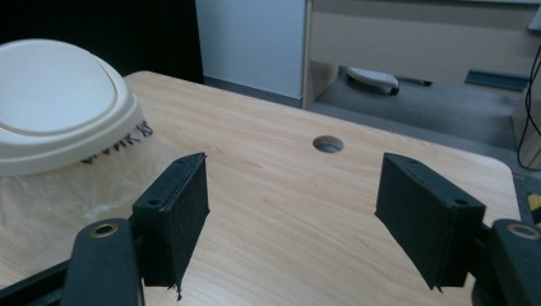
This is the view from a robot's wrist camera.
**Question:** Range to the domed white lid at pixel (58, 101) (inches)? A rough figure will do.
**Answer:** About 9 in

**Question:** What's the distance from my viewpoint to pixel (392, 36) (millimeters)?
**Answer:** About 1295 mm

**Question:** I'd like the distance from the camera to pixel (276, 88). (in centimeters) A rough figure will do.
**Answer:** About 179 cm

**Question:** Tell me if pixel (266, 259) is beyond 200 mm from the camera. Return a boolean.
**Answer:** True

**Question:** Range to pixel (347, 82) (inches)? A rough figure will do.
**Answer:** About 81 in

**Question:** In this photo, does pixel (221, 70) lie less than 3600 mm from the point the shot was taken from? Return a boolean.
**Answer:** True

